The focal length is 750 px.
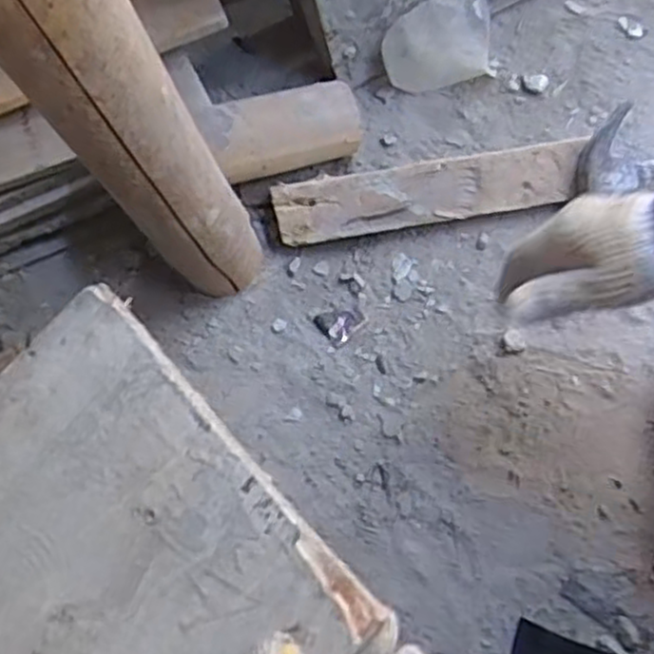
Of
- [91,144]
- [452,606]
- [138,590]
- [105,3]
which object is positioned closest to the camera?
[105,3]

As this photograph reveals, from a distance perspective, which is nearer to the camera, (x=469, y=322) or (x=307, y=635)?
(x=307, y=635)

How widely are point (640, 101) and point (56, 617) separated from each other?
640mm

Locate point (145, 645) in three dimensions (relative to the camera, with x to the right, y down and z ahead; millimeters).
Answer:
(-85, 150, 382)

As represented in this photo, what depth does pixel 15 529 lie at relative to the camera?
41.6 centimetres

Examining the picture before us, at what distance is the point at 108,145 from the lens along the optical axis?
0.430 m

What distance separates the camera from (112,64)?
0.374 metres

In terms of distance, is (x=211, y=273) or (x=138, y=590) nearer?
(x=138, y=590)

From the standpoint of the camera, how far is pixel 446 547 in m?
0.596

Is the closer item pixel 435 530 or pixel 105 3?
pixel 105 3

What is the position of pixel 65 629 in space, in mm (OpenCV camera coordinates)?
(-128, 147, 396)

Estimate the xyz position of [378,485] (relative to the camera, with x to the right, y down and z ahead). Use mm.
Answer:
(42, 124, 616)

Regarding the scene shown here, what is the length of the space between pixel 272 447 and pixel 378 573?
0.420 ft

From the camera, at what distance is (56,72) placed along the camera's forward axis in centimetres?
36.1

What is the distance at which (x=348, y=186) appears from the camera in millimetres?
659

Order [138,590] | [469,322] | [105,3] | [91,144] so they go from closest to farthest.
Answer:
[105,3] → [138,590] → [91,144] → [469,322]

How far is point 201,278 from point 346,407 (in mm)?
164

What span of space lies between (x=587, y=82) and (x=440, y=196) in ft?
0.691

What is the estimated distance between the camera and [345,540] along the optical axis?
23.82 inches

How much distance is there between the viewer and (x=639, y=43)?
0.719 meters

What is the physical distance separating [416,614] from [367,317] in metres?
0.235

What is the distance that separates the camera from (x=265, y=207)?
69.2 cm

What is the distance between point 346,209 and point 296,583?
0.373 metres
